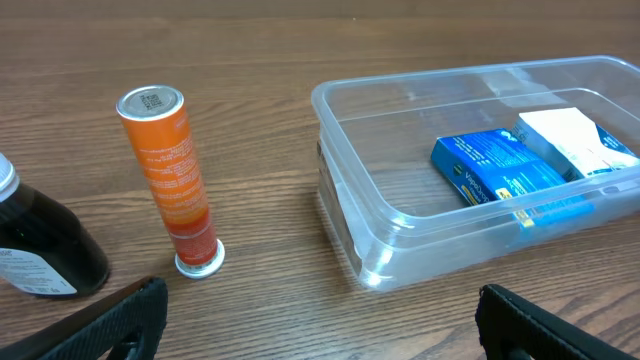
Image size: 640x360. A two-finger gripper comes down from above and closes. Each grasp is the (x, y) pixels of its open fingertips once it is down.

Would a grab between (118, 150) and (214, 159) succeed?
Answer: Yes

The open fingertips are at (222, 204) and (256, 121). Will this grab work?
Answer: No

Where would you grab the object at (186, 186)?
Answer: [[113, 169], [217, 140]]

